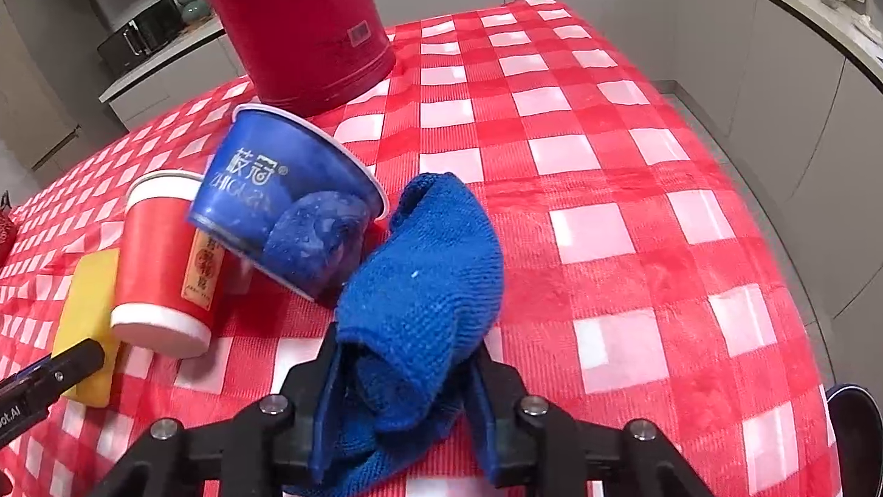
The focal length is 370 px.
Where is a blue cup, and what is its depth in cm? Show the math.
Location: (281, 195)
Endpoints: (252, 263), (327, 134)
Apparent size = √((327 − 252)² + (263 − 134)²) = 149 px
Real size ≈ 5.5 cm
Distance from the camera = focal length × real size / apparent size = 370 × 5.5 / 149 = 13.7 cm
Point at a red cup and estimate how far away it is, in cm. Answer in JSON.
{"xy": [166, 268], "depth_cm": 14.5}
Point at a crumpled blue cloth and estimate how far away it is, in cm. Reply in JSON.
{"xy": [428, 292], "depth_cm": 8.8}
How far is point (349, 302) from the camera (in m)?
0.101
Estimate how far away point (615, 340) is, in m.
0.120
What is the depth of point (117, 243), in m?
0.265
